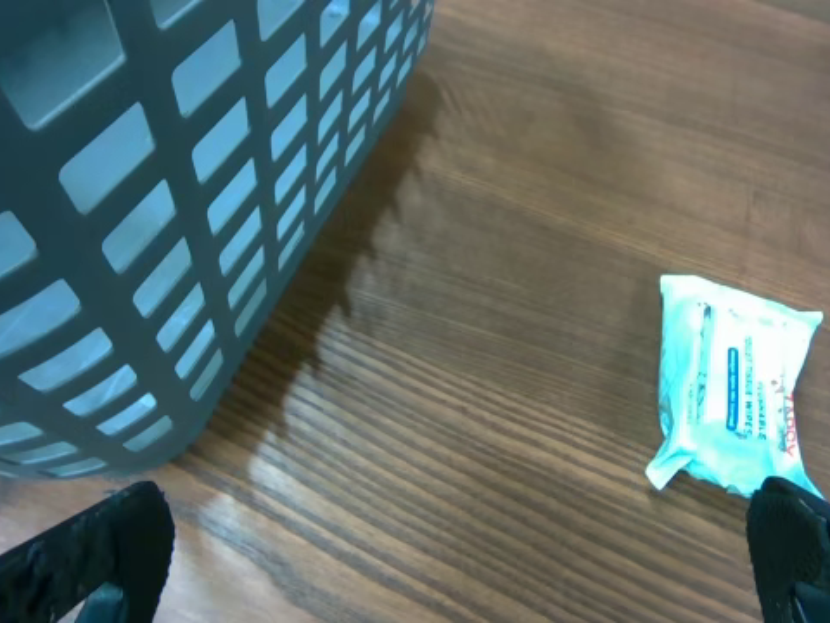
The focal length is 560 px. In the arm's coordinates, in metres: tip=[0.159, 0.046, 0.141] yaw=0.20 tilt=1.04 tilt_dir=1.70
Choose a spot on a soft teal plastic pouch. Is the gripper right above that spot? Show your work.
Soft teal plastic pouch: at (734, 385)
Where the gripper would land: (411, 607)
Offset right in the image ≈ 0.141 m
Offset up in the image ≈ 0.090 m
Image right, in the arm's axes = (cos(yaw), sin(yaw)) = (cos(0.20), sin(0.20)) = (0.980, 0.199)
Image up, in the arm's axes = (-sin(yaw), cos(yaw)) = (-0.199, 0.980)
Move = offset right × image right + offset up × image up = 0.141 × (0.980, 0.199) + 0.090 × (-0.199, 0.980) = (0.120, 0.116) m
Target = tip + move = (0.159, 0.046) + (0.120, 0.116) = (0.279, 0.162) m
Length of the move = √(0.120² + 0.116²) = 0.167 m
Lined up (within 0.02 m)? 0.167 ≥ 0.02, so no
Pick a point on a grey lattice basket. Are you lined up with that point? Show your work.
Grey lattice basket: at (166, 191)
Where the gripper would land: (411, 607)
Offset right in the image ≈ -0.075 m
Offset up in the image ≈ 0.079 m
Image right, in the arm's axes = (cos(yaw), sin(yaw)) = (cos(0.20), sin(0.20)) = (0.980, 0.199)
Image up, in the arm's axes = (-sin(yaw), cos(yaw)) = (-0.199, 0.980)
Move = offset right × image right + offset up × image up = -0.075 × (0.980, 0.199) + 0.079 × (-0.199, 0.980) = (-0.089, 0.062) m
Target = tip + move = (0.159, 0.046) + (-0.089, 0.062) = (0.070, 0.108) m
Length of the move = √((-0.089)² + 0.062²) = 0.108 m
Lined up (within 0.02 m)? 0.108 ≥ 0.02, so no
